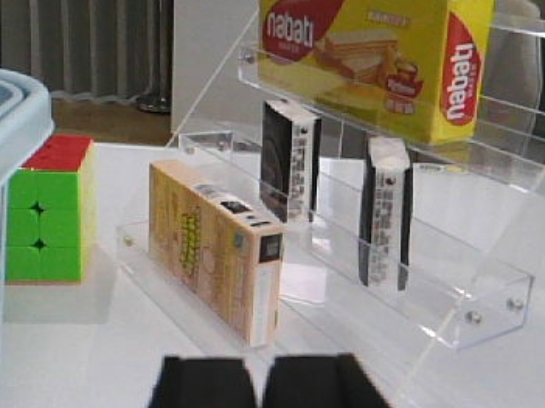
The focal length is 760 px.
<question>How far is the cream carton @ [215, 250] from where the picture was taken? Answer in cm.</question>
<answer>51.4 centimeters</answer>
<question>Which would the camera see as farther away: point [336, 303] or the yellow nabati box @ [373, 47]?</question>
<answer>Point [336, 303]</answer>
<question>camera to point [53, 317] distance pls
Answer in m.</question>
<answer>0.530 meters</answer>
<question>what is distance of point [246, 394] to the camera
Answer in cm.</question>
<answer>10.3 centimeters</answer>
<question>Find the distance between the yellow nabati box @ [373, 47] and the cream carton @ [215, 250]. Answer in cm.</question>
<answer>16.8 centimeters</answer>
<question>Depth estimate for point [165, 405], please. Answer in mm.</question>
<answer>100 millimeters</answer>
